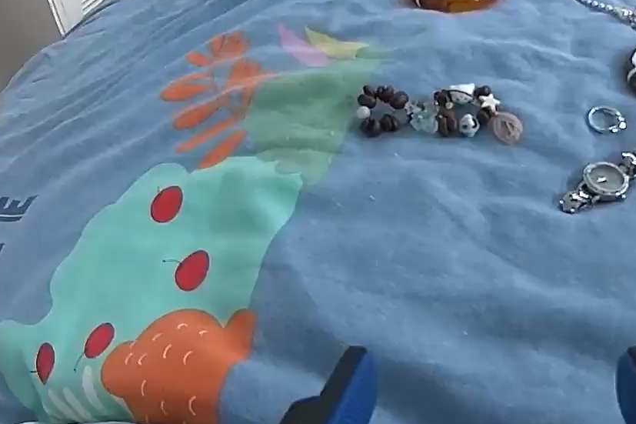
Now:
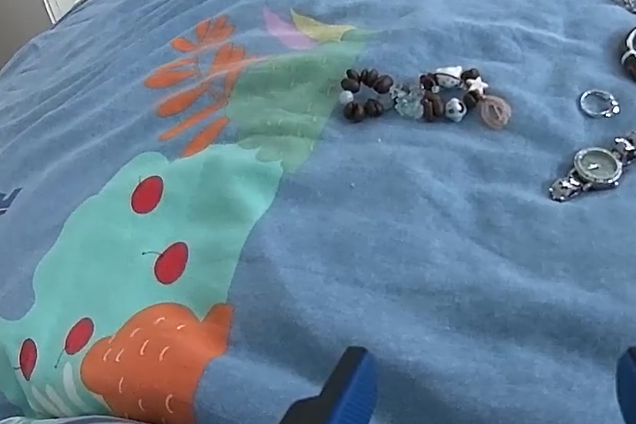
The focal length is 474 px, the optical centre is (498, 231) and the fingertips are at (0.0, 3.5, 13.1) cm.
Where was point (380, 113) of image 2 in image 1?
[396, 129]
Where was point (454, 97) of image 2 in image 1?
[468, 113]
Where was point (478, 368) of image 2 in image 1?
[496, 372]
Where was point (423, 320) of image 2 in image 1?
[442, 326]
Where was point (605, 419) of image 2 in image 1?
[616, 420]
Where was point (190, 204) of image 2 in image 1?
[210, 214]
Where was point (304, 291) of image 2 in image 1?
[327, 298]
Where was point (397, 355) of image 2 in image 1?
[418, 358]
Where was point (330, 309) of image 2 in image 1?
[352, 316]
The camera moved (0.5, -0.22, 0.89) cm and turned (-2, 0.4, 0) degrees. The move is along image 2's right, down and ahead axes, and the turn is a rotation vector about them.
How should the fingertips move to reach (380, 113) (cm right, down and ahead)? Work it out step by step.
Match in image 1: (396, 129)
Lens distortion: too large to triangulate
Estimated depth ≈ 23.4 cm
Right of the camera ≈ -6.1 cm
Down from the camera ≈ -6.0 cm
From the fingertips = (right, down, depth) - fingertips = (-6.1, -6.0, 23.4) - (0.0, 3.5, 13.1) = (-6.1, -9.5, 10.3) cm
If I closed now, would that point be between the fingertips? no
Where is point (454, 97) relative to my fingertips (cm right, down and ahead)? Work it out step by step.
Match in image 1: (468, 113)
Lens distortion: too large to triangulate
Estimated depth ≈ 24.1 cm
Right of the camera ≈ -2.3 cm
Down from the camera ≈ -7.0 cm
From the fingertips = (right, down, depth) - fingertips = (-2.3, -7.0, 24.1) - (0.0, 3.5, 13.1) = (-2.3, -10.5, 11.0) cm
If I closed now, would that point be between the fingertips? no
